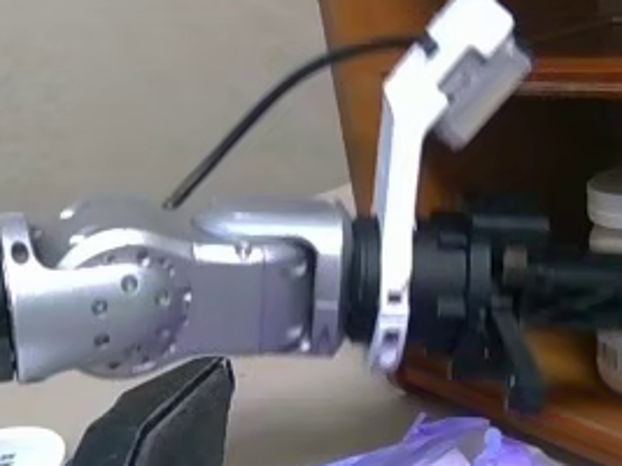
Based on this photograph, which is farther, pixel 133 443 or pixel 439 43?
pixel 439 43

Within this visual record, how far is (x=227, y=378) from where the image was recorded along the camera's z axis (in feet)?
0.355

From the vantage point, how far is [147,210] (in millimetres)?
307

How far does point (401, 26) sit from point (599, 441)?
216mm

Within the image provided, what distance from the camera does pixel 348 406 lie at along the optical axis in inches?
18.33

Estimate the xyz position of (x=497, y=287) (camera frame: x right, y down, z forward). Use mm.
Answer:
(68, 20, 325)

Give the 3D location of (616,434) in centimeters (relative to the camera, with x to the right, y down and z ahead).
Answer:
(11.8, 7.8, 34.2)

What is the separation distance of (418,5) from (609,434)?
0.735 ft

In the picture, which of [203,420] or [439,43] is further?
[439,43]

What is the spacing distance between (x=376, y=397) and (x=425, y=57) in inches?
8.59

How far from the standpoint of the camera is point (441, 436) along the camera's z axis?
0.304m

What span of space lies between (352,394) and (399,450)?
17.8 centimetres

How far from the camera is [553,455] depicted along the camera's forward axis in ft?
1.240

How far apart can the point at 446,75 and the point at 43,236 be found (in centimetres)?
14.0

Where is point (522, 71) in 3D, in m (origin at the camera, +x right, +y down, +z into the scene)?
(0.073, -0.055, 0.312)

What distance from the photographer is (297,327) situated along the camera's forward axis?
0.322 m

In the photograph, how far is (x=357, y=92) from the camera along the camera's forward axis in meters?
0.431

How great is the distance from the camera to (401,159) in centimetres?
30.8

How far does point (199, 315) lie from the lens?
30.9 cm

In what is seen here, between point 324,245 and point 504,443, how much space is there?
9.2 centimetres
